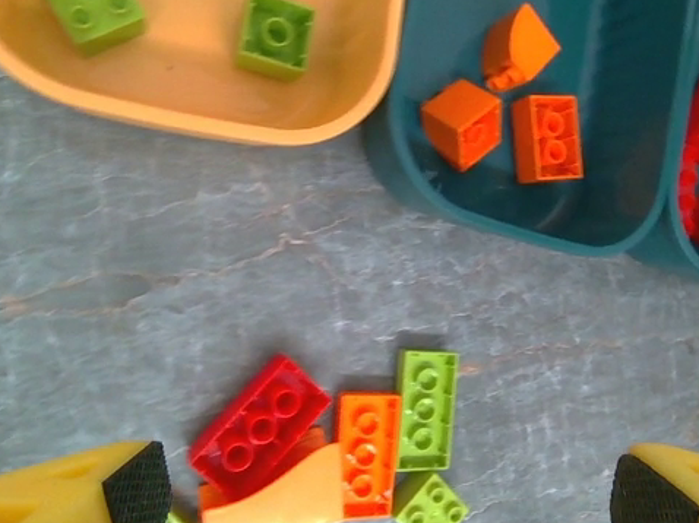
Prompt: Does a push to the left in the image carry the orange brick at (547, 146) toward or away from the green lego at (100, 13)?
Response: Toward.

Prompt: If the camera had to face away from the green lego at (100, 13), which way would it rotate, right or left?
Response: Right.

